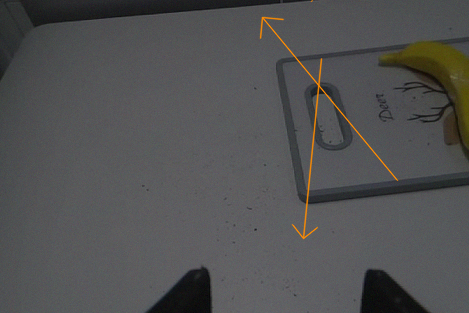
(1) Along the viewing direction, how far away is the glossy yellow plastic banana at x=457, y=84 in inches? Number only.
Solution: 17.8
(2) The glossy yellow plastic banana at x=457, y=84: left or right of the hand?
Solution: right
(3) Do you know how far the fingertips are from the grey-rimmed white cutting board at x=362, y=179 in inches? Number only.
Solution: 12.1
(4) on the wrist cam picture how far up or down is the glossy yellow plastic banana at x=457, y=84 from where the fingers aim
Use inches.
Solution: up 0.6
